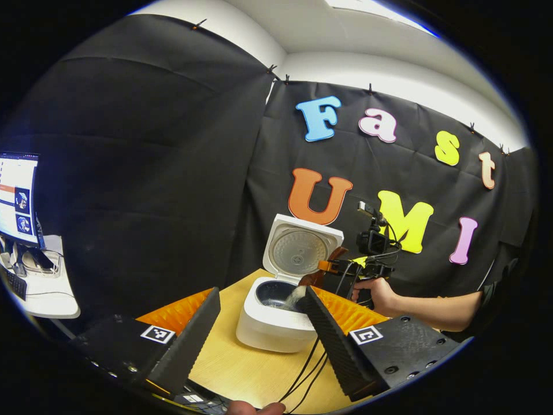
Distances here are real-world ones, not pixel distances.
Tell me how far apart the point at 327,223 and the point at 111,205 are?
0.916 metres

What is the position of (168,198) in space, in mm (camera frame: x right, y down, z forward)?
(-422, -42, 633)

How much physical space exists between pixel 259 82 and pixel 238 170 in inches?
25.00

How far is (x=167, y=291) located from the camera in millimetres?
672

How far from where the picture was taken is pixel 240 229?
0.982m

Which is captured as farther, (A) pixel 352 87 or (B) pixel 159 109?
(A) pixel 352 87

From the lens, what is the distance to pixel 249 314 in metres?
0.302

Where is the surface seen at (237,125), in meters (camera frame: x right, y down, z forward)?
(-0.192, -0.469, 0.824)

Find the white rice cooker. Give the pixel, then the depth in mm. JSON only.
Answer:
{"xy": [276, 323], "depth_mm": 285}

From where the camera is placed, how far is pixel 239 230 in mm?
985

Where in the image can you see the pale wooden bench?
(247, 370)

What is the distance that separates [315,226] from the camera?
523 millimetres

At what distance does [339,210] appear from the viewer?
2.789 feet

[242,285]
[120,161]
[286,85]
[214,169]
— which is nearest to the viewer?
[120,161]

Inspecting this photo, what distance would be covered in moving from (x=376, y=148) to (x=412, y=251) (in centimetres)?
61.0

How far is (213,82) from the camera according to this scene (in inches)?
24.62

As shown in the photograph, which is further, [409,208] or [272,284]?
[409,208]

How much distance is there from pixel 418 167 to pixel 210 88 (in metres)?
1.076

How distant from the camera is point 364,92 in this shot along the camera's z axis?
2.589ft
